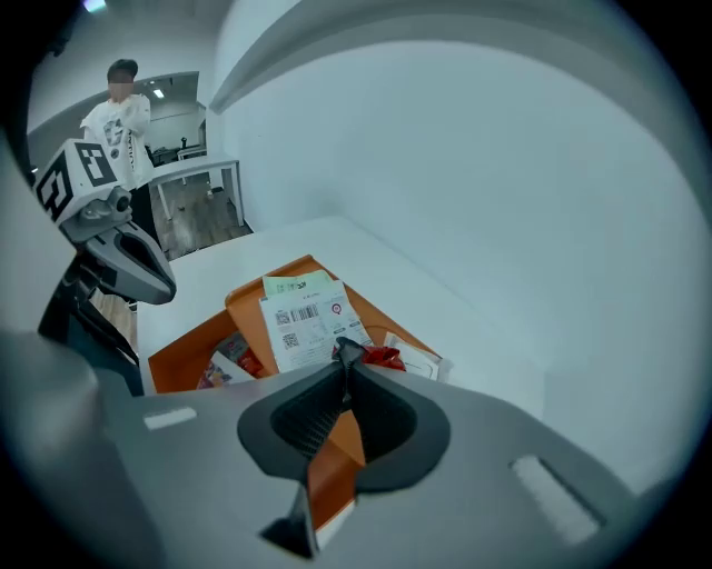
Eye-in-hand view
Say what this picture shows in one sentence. A fisheye view from a gripper shows an orange container holding papers and packets on a white table, with a person standing in the background.
what depth is the barcode packet located at (299, 323) at
Answer in m. Tell me briefly. Maybe 0.16 m.
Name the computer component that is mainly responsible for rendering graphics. The graphics processing unit (GPU).
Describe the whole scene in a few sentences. A dark-tipped gripper reaches over an orange container on a white table, which holds a white sheet with printed codes and some red and white items. On the left is another gripper-like device with black-and-white square markers on it. Behind it, a person in a white top stands in a room with a wooden floor and another white table.
In terms of depth, which comes first from the camera: the spot at (464, 179) or the spot at (392, 179)? Tell me briefly. The spot at (464, 179), it seems.
Tell me the distance from the viewpoint to the spot at (388, 130). Answer in m. Tell me briefly. Roughly 0.35 m.
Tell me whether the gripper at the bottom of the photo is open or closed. The gripper looks closed, with its tips together.
Next: the spot at (249, 146) or the spot at (486, 313), which is closer to the camera? Tell me briefly. It looks like the spot at (486, 313) is nearer.
